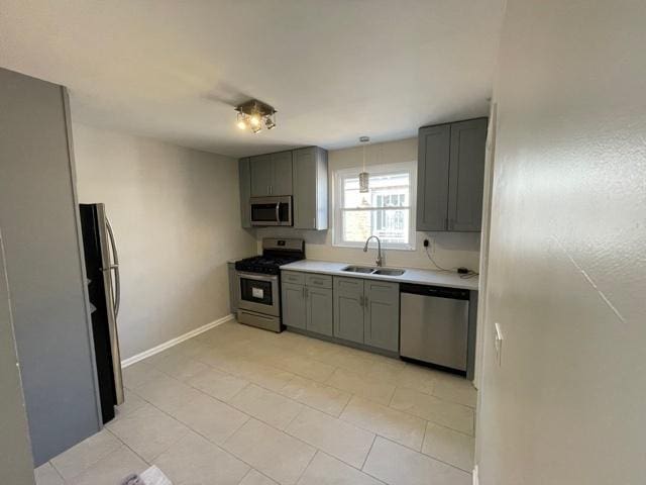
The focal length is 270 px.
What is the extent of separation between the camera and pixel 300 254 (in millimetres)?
3957

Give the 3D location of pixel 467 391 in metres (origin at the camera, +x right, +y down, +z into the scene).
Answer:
(1.26, 1.29, 2.32)

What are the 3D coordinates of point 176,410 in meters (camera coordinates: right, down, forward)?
(-1.17, 1.34, 2.14)

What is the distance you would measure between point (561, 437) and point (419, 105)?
91.6 inches

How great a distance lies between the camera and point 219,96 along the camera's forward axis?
6.52 feet

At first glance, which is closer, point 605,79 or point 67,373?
point 605,79

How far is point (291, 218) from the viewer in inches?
145

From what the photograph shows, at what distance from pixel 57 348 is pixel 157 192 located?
1.86m

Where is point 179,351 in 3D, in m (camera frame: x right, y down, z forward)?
(-1.65, 1.25, 3.08)

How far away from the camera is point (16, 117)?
156cm

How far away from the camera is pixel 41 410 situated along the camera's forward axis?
1.69m

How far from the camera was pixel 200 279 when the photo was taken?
142 inches

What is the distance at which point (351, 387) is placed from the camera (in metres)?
2.40

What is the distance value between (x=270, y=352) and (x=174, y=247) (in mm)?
1730

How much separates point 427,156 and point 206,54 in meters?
2.12

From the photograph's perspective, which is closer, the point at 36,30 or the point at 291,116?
the point at 36,30

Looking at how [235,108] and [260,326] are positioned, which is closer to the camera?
[235,108]

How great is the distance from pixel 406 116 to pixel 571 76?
2.25 meters

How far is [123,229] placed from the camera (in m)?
2.81

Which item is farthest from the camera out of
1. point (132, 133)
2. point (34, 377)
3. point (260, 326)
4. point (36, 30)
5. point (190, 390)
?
point (260, 326)

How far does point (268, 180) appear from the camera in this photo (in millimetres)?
3812

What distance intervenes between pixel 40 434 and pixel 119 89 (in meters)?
2.31

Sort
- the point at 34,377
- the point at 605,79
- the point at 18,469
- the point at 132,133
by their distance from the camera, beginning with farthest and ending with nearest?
1. the point at 132,133
2. the point at 34,377
3. the point at 18,469
4. the point at 605,79
